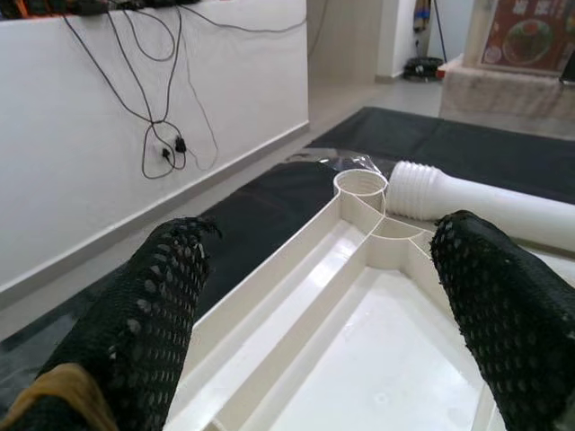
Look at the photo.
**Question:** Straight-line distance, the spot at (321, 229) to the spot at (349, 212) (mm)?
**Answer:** 39 millimeters or so.

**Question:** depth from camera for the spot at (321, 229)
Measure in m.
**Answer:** It's roughly 0.346 meters from the lens.

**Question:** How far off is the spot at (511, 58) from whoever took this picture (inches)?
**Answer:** 31.6 inches or so.

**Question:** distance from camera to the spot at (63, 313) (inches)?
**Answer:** 11.6 inches or so.

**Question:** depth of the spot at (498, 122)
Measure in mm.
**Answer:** Around 823 millimeters.

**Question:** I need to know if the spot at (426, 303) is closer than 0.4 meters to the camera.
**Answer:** Yes.

